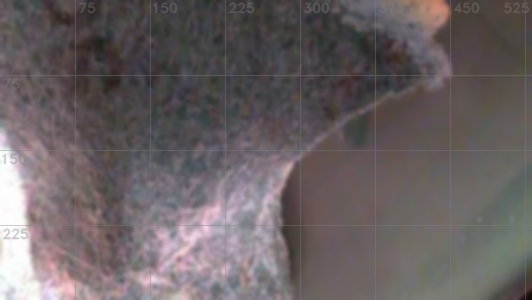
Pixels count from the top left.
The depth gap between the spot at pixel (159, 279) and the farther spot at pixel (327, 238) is 3.5 cm.
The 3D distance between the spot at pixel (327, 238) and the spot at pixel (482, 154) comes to 3.8 cm.
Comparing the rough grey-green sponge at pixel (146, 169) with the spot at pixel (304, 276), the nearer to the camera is the rough grey-green sponge at pixel (146, 169).
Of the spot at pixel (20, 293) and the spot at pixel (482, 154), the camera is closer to the spot at pixel (20, 293).
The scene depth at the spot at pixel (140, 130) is 8.0 cm.
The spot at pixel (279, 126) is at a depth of 8.3 cm.
